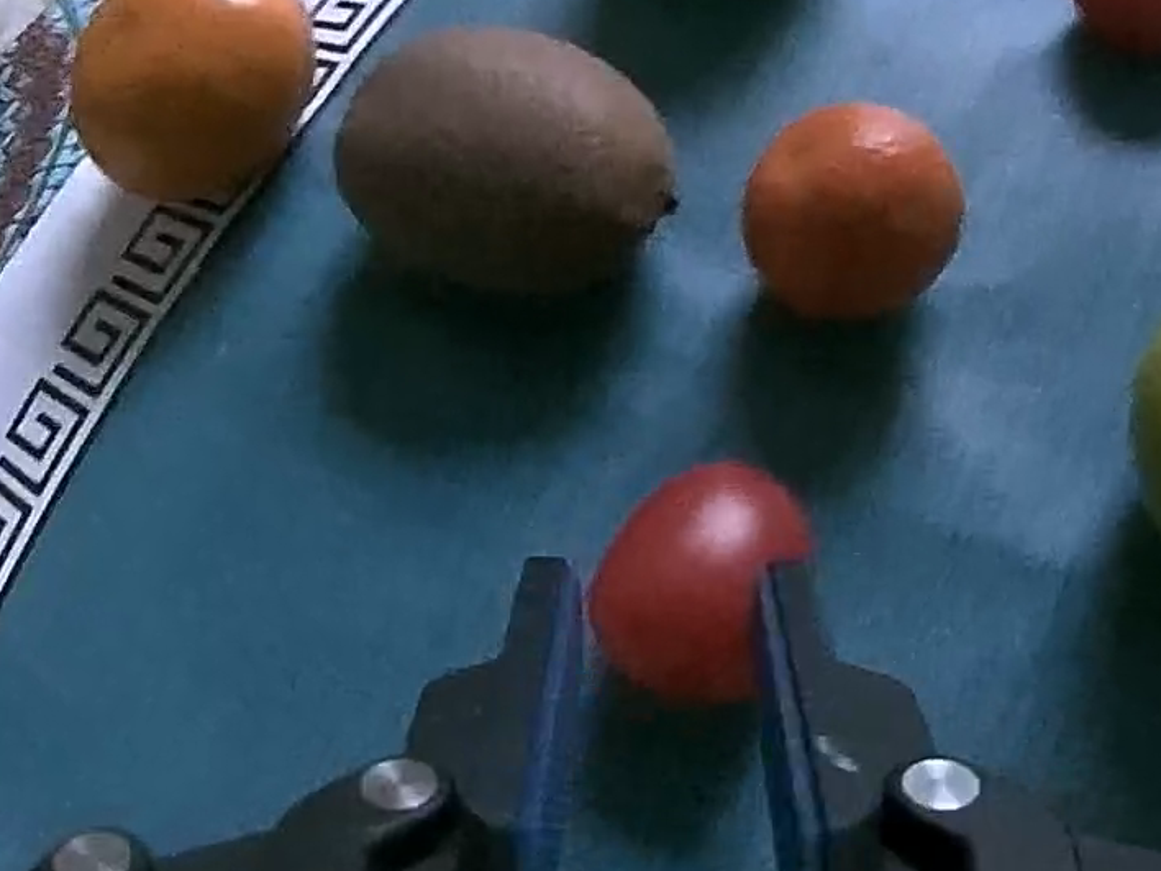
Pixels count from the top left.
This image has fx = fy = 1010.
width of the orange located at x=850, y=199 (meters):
0.035
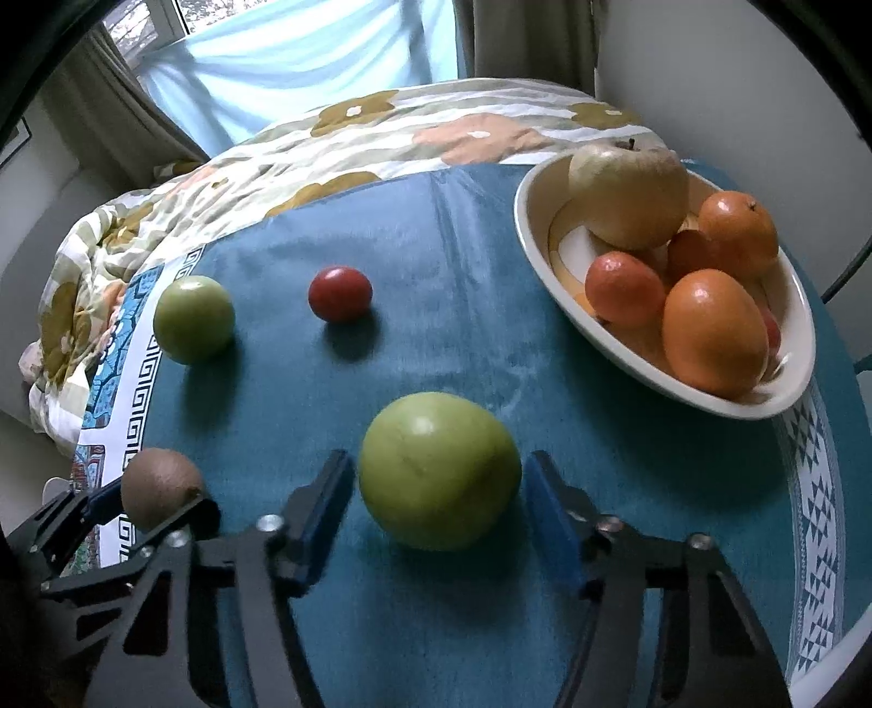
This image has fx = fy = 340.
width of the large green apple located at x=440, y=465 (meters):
0.049
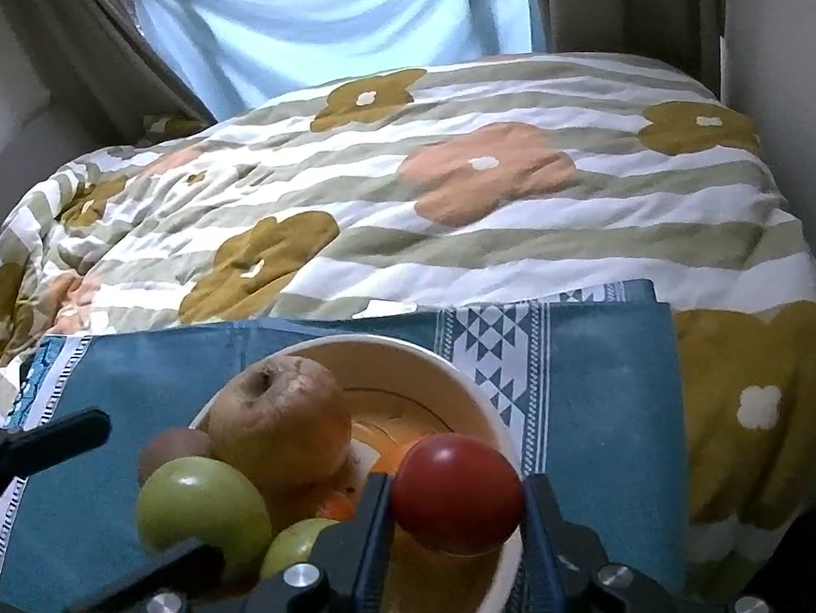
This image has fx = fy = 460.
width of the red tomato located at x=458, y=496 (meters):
0.033
